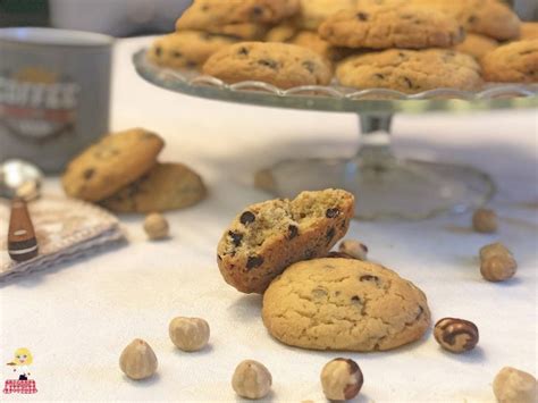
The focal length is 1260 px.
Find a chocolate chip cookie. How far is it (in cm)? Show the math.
Pixel: (344, 307)
Edges: (263, 302), (429, 312)
Size in pixels = √((429 - 263)² + (312 - 302)²) = 166 px
Physical size ≈ 6.0 cm
Distance from the camera = focal length · physical size / size in pixels = 1260 · 6.0 / 166 = 45.5 cm
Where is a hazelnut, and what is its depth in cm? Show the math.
Pixel: (456, 334)
Edges: (434, 329), (477, 339)
Size in pixels = √((477 - 434)² + (339 - 329)²) = 44 px
Physical size ≈ 1.6 cm
Distance from the camera = focal length · physical size / size in pixels = 1260 · 1.6 / 44 = 45.8 cm
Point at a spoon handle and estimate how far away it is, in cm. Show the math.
Pixel: (20, 233)
Edges: (17, 198), (24, 260)
Size in pixels = √((24 - 17)² + (260 - 198)²) = 62 px
Physical size ≈ 2.6 cm
Distance from the camera = focal length · physical size / size in pixels = 1260 · 2.6 / 62 = 52.8 cm
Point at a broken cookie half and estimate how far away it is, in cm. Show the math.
Pixel: (282, 236)
Edges: (219, 268), (353, 199)
Size in pixels = √((353 - 219)² + (268 - 199)²) = 151 px
Physical size ≈ 5.6 cm
Distance from the camera = focal length · physical size / size in pixels = 1260 · 5.6 / 151 = 46.7 cm
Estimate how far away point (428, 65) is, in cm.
52.2
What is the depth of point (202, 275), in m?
0.519
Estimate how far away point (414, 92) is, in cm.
52.1
